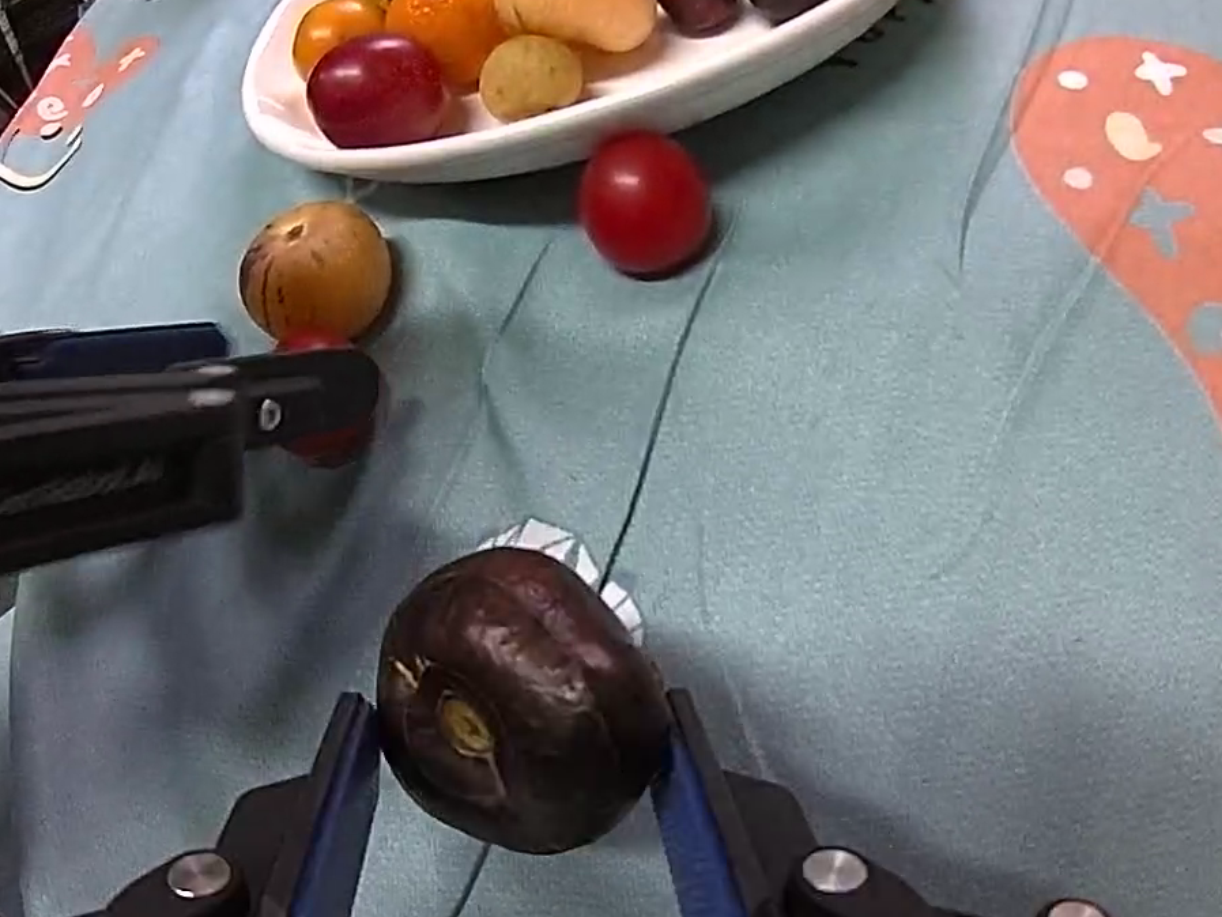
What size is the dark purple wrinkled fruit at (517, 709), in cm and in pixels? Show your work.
Real size ≈ 4.3 cm
Endpoints: (416, 585), (614, 828)
Size in the image = sqrt((614 - 416)^2 + (828 - 585)^2) = 313 px
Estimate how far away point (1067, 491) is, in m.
0.133
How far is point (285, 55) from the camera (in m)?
0.277
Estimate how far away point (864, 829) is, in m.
0.125
